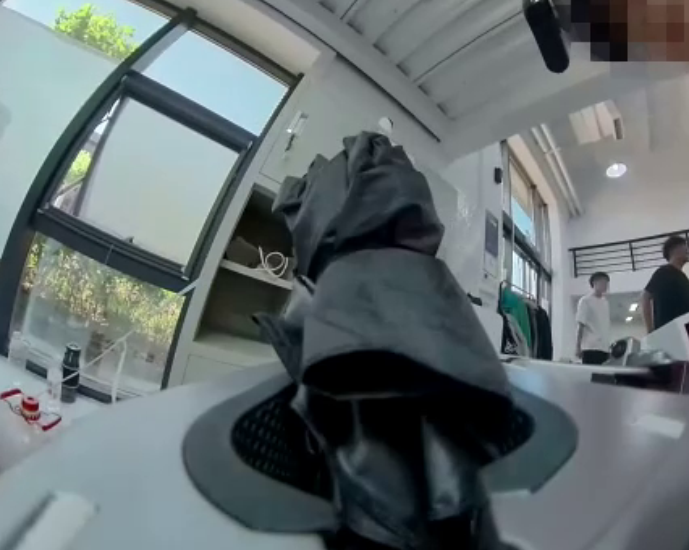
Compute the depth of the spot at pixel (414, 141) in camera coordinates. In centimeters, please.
170.2
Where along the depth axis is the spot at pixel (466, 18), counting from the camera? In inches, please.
37.0
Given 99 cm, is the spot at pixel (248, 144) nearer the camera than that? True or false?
False.
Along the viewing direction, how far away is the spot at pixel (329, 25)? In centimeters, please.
114.3
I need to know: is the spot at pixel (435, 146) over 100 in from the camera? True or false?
False.
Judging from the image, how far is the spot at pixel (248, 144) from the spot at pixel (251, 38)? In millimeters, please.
848
